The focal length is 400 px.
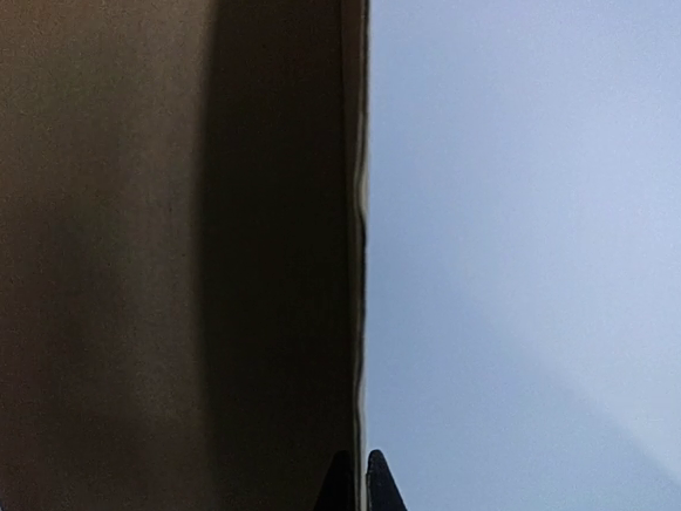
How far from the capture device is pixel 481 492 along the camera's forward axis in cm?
46.3

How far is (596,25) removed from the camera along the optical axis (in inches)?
16.98

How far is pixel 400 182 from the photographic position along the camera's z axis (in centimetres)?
44.8

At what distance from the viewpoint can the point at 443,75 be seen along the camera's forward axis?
44.1cm

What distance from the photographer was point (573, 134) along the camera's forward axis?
443 mm

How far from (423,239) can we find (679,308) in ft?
1.39

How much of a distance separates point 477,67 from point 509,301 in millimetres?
290

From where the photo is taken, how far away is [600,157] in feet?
1.46

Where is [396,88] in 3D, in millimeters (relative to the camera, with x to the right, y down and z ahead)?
(66, -199, 446)

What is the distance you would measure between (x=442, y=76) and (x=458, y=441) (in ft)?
1.49

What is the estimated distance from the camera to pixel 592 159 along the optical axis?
0.45 m

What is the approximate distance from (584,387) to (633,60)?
1.597 ft

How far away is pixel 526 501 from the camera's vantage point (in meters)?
0.46

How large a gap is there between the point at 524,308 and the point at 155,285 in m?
0.43

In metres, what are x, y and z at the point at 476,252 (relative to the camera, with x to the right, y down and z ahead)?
(0.155, -0.004, 0.440)

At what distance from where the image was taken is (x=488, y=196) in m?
0.44

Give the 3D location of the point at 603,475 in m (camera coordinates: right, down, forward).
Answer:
(0.412, 0.347, 0.469)

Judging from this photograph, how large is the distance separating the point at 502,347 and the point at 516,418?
0.352 ft
